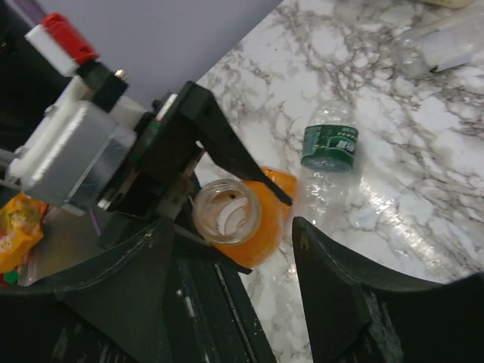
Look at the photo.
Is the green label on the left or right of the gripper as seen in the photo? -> Right
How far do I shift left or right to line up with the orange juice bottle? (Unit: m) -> Right by 0.003 metres
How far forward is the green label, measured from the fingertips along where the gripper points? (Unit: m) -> ~0.220 metres
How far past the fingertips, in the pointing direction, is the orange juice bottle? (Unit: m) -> ~0.018 metres
